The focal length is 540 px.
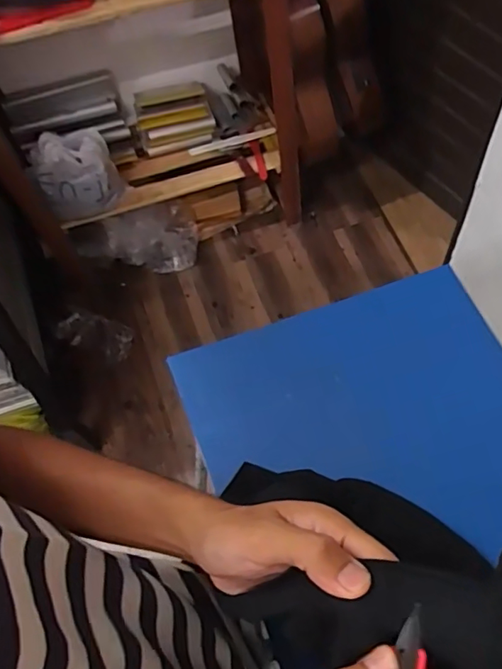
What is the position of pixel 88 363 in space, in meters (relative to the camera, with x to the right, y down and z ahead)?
(-0.521, 0.107, 1.847)

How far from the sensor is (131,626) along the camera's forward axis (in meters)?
0.35

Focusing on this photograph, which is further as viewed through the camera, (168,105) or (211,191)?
(211,191)

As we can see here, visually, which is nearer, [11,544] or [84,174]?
[11,544]

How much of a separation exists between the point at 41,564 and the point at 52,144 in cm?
151.9

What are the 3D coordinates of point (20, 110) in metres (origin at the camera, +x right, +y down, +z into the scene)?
(-0.671, -0.648, 1.823)

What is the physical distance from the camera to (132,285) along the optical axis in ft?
6.34

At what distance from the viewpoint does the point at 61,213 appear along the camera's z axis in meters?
1.73

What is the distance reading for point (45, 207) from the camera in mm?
1724

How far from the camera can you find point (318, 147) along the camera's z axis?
186.4 cm

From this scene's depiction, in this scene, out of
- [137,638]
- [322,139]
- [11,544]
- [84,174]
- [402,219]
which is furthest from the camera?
[402,219]

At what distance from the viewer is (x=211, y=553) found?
10.92 inches

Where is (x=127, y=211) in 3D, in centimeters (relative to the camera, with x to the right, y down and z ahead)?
(-36.9, -36.7, 181.2)

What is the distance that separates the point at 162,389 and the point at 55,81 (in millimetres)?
947

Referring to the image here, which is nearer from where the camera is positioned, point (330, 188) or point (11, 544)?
point (11, 544)

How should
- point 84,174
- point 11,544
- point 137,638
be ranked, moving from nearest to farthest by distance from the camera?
point 11,544 → point 137,638 → point 84,174

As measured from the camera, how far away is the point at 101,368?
182.2cm

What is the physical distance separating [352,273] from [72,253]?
93.9 cm

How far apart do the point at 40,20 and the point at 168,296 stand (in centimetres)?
81.0

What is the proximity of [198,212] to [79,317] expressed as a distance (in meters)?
0.56

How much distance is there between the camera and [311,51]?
5.251 feet

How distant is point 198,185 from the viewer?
1.78 meters

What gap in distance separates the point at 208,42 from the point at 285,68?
0.33 metres
